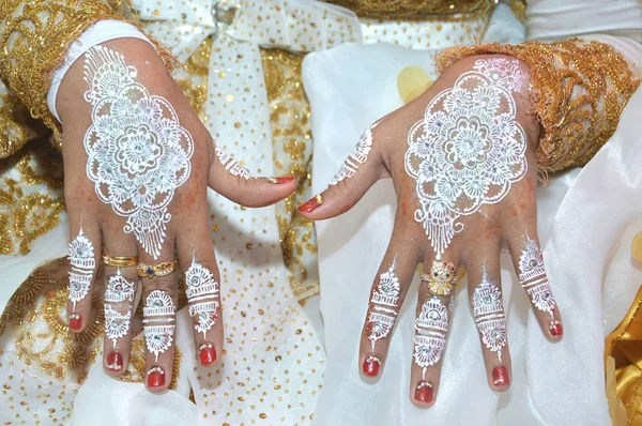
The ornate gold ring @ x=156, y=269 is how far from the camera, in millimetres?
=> It's about 531 mm away.
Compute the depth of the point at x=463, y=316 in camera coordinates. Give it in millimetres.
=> Around 549 mm.
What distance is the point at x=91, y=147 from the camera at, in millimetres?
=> Roughly 533 mm from the viewpoint.
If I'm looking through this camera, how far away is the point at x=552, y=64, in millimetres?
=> 554 mm or so.
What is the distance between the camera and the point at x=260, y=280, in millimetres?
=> Maybe 591 mm.
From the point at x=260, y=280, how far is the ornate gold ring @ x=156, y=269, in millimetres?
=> roughly 78 mm
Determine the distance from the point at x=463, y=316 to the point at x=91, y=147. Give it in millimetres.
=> Best guess: 207 mm.
